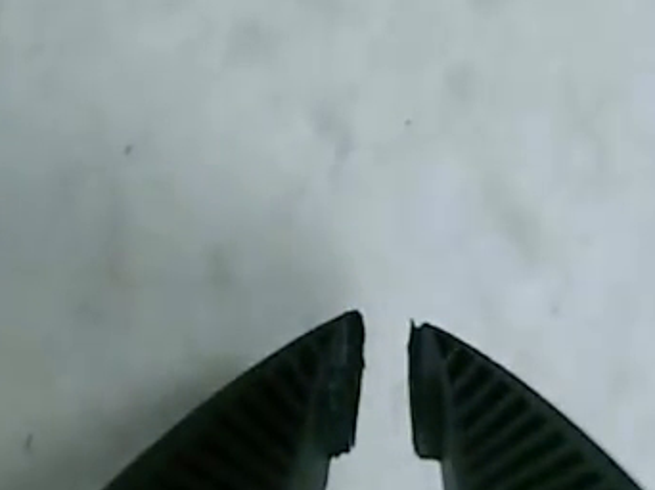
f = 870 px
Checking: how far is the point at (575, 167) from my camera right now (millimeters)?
It's about 160 millimeters away.
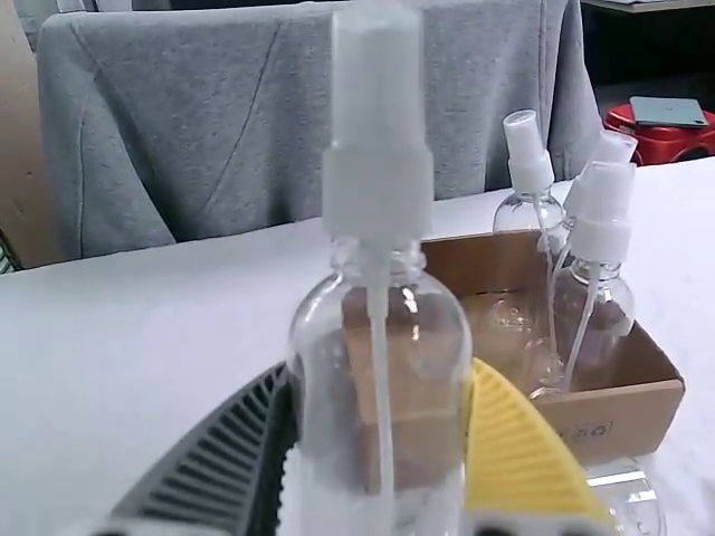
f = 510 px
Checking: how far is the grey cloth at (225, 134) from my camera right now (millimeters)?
It's about 338 millimeters away.
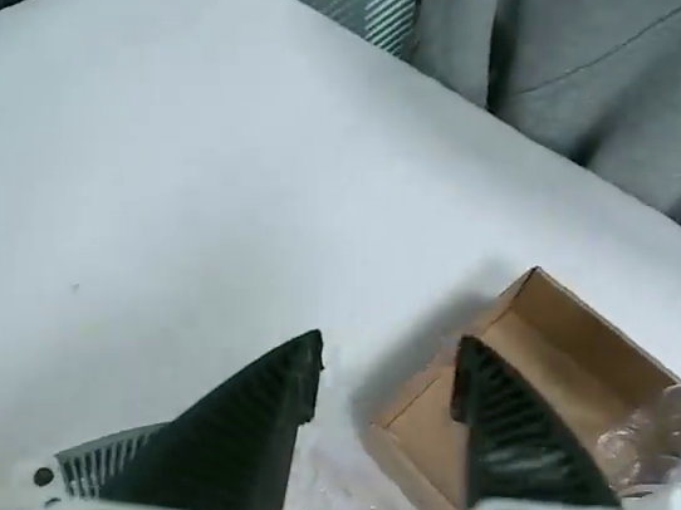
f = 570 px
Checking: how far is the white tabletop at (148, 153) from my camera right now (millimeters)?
It's about 482 millimeters away.
